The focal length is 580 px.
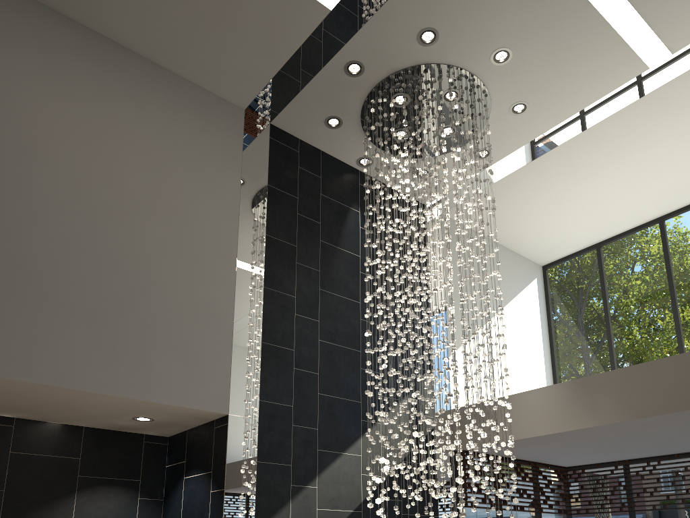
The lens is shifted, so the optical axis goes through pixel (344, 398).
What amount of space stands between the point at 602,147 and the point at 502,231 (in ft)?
6.01

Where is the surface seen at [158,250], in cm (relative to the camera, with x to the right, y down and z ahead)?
(-158, -125, 491)

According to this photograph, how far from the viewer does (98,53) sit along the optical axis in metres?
4.93

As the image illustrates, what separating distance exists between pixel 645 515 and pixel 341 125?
19.2 ft

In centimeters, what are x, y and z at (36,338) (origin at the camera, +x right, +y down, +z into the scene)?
(-221, -43, 416)

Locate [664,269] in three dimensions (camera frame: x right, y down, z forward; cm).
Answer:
(415, -168, 755)

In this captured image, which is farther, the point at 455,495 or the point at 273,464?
the point at 455,495

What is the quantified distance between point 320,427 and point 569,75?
4.04m

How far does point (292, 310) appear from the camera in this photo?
18.7 ft

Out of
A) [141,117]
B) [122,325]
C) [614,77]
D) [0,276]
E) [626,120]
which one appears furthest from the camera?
[626,120]

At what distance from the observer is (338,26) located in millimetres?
4909

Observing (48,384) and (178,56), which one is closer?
(48,384)

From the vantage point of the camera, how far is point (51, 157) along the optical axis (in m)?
4.50

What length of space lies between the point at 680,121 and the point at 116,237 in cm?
568

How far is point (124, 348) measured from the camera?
4.56 metres

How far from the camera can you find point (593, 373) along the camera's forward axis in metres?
8.09

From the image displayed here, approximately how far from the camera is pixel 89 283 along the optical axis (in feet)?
14.7

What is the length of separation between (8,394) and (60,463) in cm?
110

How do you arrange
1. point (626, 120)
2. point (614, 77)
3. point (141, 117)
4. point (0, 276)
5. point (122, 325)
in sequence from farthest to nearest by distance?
point (626, 120), point (614, 77), point (141, 117), point (122, 325), point (0, 276)

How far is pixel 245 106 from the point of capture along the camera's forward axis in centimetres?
579

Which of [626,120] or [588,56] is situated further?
[626,120]

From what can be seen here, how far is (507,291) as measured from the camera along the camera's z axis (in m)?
8.24

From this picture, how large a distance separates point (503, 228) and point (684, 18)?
10.9 ft
